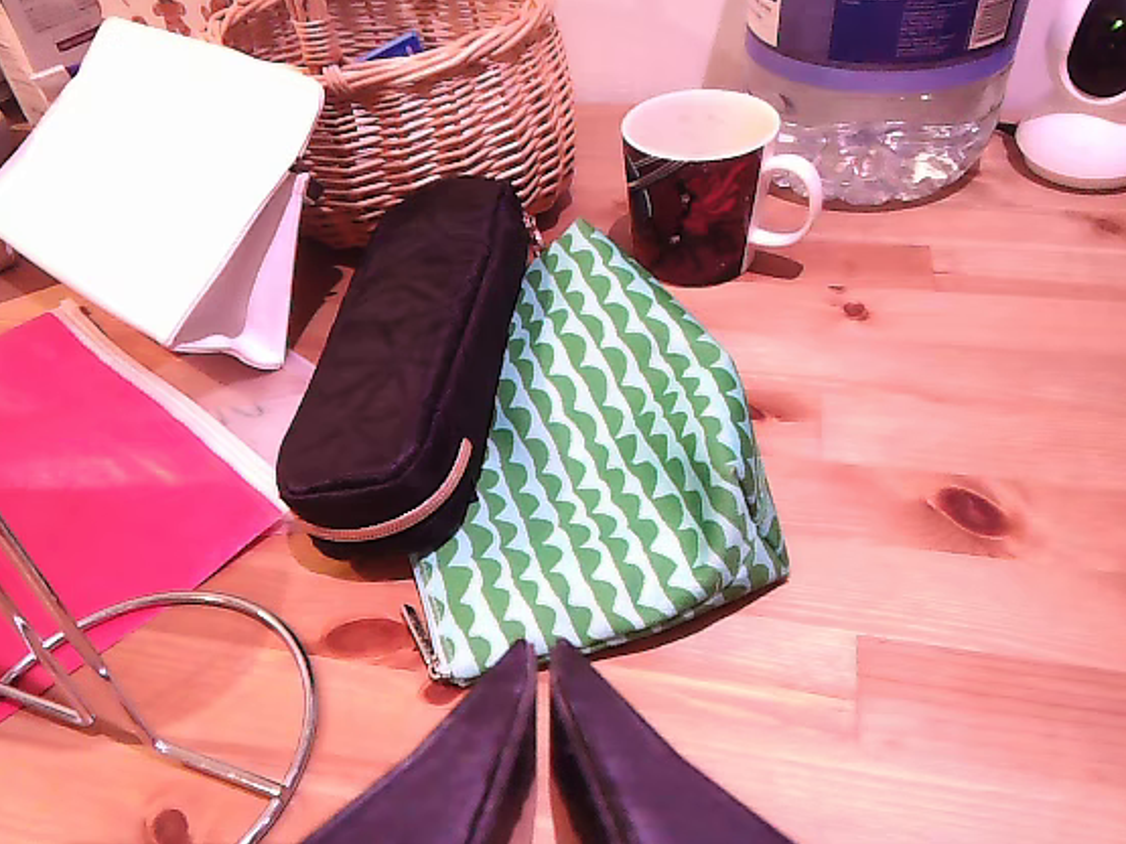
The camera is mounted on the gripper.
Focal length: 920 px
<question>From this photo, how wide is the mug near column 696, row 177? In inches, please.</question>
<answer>3.8</answer>
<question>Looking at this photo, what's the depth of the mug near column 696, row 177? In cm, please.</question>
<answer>46.3</answer>
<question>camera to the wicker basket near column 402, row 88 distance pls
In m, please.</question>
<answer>0.476</answer>
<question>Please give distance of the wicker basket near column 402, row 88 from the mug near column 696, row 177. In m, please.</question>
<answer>0.158</answer>
